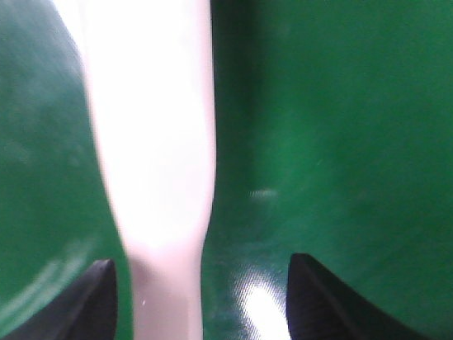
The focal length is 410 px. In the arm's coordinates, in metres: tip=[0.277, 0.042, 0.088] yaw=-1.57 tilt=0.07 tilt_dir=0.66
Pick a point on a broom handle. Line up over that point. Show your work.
Broom handle: pixel (153, 164)
Where the gripper would land: (201, 257)
Error right in the image ≈ -0.017 m
Error up in the image ≈ 0.031 m
Image right, in the arm's axes = (cos(yaw), sin(yaw)) = (cos(-1.57), sin(-1.57)) = (0.001, -1.000)
Image up, in the arm's axes = (-sin(yaw), cos(yaw)) = (1.000, 0.001)
Move = error right · image right + error up · image up = -0.017 · (0.001, -1.000) + 0.031 · (1.000, 0.001) = (0.031, 0.017) m
New position = tip + move = (0.277, 0.042) + (0.031, 0.017) = (0.308, 0.059) m
Length of the move = √(0.031² + 0.017²) = 0.035 m
Lined up before the move (within 0.02 m)? 0.035 ≥ 0.02, so no
